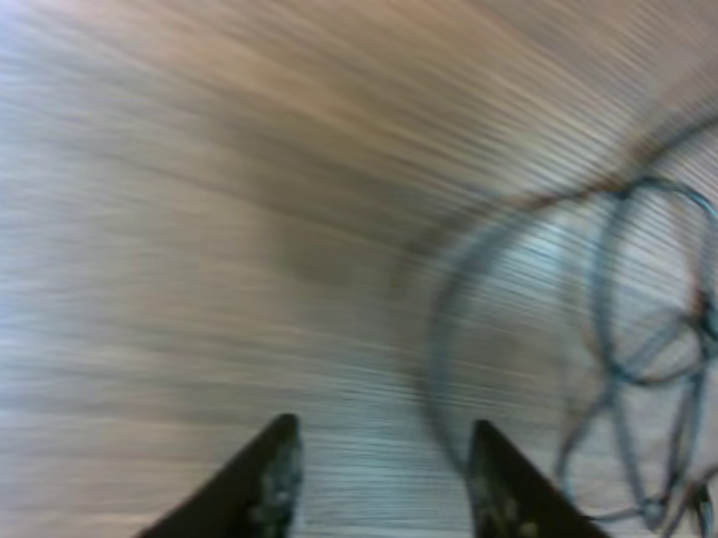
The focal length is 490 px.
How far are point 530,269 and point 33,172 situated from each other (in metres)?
0.140

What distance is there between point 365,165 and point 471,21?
47mm

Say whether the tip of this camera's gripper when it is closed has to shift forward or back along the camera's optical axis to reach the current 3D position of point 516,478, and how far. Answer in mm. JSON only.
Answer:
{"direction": "back", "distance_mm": 28}

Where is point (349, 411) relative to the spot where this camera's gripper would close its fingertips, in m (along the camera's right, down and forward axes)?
(-0.009, 0.012, 0.063)

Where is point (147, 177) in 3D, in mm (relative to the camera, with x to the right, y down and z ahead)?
(-48, -21, 114)

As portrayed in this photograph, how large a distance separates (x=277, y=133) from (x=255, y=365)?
64 millimetres

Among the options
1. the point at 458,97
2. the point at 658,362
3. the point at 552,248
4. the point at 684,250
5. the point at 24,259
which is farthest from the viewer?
the point at 658,362

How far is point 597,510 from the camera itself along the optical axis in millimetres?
234

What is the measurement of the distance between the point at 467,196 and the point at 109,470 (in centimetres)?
12.7

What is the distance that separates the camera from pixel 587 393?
0.197 metres

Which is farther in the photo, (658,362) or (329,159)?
(658,362)

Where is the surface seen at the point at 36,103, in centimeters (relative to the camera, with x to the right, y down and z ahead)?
(-6.5, -3.4, 10.2)

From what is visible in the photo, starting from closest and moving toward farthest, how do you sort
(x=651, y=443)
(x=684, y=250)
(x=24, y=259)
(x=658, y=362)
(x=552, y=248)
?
(x=24, y=259) < (x=552, y=248) < (x=684, y=250) < (x=658, y=362) < (x=651, y=443)

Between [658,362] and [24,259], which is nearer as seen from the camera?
[24,259]

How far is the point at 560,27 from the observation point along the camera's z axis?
0.439 feet

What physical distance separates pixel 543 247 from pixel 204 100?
11.3 cm

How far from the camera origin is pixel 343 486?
0.169m

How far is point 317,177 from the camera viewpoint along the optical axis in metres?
0.127

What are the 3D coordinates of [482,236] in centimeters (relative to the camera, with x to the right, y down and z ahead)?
(3.9, -1.0, 15.0)

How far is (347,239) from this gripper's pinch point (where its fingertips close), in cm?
5.9

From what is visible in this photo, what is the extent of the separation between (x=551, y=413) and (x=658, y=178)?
0.327 ft

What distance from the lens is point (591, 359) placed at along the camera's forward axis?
7.48 inches

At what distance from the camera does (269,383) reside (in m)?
0.144

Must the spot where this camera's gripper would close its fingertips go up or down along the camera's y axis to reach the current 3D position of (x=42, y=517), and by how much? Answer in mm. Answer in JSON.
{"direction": "down", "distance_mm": 33}

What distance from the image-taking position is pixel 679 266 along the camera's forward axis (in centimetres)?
18.9

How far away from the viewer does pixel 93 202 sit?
0.367ft

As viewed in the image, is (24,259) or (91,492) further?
(91,492)
